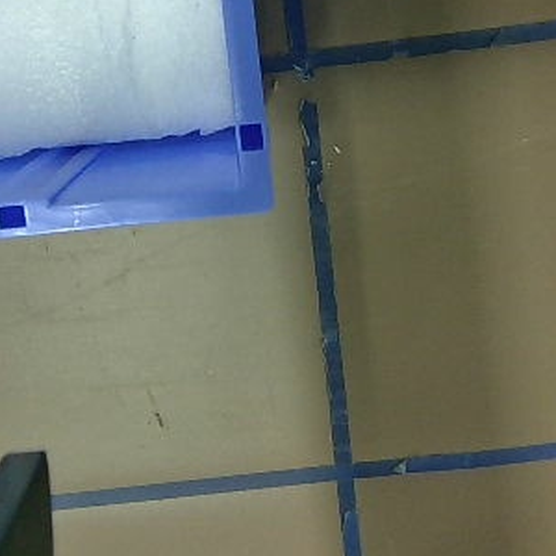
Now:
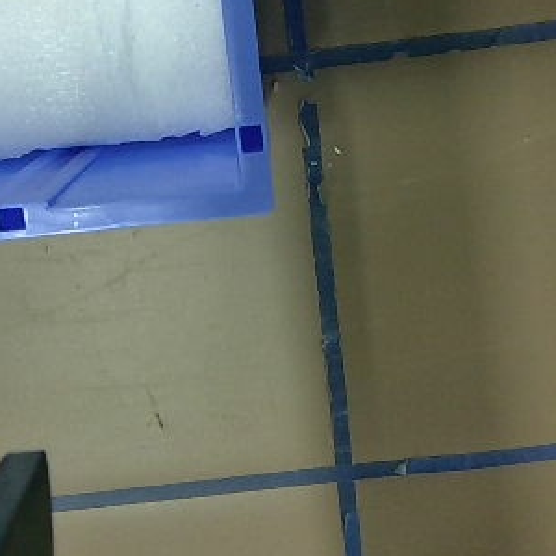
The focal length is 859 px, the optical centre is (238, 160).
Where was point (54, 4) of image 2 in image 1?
[55, 3]
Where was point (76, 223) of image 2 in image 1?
[77, 221]
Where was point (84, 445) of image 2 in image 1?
[84, 444]
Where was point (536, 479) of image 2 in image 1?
[535, 478]
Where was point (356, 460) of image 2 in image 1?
[356, 459]
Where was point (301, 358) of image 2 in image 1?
[300, 357]
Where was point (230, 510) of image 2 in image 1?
[230, 509]
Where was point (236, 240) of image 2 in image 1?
[236, 239]
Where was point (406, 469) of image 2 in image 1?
[406, 468]
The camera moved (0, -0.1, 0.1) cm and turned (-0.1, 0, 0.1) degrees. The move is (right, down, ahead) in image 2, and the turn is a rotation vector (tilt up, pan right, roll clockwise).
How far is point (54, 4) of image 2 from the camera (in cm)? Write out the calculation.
Match in image 1: (55, 3)
Lens distortion: small
Without the rotation = (55, 3) rotated by (0.1, 0, -0.1) degrees = (55, 2)
Shift in y = 2 - 4 = -2 px, too small to triangulate
Estimated depth ≈ 40.2 cm
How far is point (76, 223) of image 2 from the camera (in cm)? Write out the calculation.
Match in image 1: (77, 221)
Lens distortion: small
Without the rotation = (77, 221) rotated by (0.1, 0, -0.1) degrees = (77, 220)
Shift in y = 220 - 223 = -3 px, too small to triangulate
Estimated depth ≈ 31.7 cm
